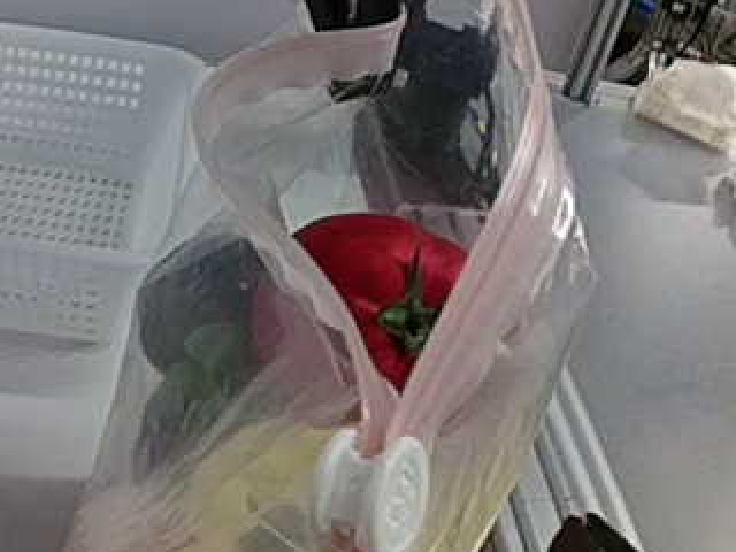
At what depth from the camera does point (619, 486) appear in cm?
48.3

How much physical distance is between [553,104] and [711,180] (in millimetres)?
216

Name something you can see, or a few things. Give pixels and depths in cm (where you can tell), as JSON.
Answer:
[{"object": "pinkish zipper", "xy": [495, 281], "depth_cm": 14.0}, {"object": "white slider", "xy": [366, 500]}]

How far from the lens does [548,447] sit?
49.2cm

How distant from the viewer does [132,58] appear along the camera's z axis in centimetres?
56.6

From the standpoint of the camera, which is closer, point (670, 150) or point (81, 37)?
point (81, 37)

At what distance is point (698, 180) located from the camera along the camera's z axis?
2.843 feet

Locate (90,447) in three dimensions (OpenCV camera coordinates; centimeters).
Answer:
(-15.2, 9.9, 41.3)

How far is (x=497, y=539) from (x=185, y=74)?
401 millimetres

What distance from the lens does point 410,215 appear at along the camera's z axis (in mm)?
236

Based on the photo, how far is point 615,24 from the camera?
88.6 centimetres

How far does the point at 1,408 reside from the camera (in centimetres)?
41.1

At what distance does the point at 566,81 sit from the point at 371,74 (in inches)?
31.53

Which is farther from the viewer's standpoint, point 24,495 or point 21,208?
point 21,208

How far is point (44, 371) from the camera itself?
1.447 ft

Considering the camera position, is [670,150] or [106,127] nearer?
[106,127]

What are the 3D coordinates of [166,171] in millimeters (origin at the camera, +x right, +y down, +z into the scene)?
(-149, -77, 563)

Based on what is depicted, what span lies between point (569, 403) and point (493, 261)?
41.5 cm
